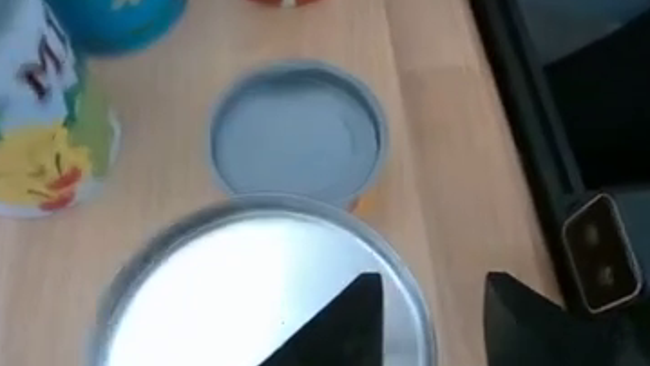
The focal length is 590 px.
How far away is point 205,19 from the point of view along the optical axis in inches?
10.76

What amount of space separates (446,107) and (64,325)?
204mm

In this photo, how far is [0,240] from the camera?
0.229 m

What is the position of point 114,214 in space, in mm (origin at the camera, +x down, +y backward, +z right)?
(12, -233, -80)

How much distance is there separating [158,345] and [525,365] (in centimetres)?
7.5

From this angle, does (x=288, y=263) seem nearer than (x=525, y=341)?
No

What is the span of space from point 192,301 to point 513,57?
0.254 meters

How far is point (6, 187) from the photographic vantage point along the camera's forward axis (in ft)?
0.677

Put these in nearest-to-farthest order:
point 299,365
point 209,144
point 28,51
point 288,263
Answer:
point 299,365 → point 288,263 → point 28,51 → point 209,144

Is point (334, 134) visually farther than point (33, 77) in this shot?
Yes

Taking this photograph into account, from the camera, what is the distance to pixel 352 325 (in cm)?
8.1

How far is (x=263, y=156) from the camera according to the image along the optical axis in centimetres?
21.1

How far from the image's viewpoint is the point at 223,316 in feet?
0.404

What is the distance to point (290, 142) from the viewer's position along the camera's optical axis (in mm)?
215

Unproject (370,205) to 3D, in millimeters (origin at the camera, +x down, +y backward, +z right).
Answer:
(9, -233, 18)

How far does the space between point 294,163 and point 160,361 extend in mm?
103

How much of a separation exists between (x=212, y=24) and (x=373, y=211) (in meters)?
0.115

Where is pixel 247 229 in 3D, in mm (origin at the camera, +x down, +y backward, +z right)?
(10, -128, -16)

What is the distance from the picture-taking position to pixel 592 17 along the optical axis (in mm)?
1265

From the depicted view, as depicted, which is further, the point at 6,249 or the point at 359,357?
the point at 6,249

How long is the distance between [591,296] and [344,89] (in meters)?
0.136

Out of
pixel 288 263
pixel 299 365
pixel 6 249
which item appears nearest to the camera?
pixel 299 365

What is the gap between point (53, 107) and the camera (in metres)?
0.193
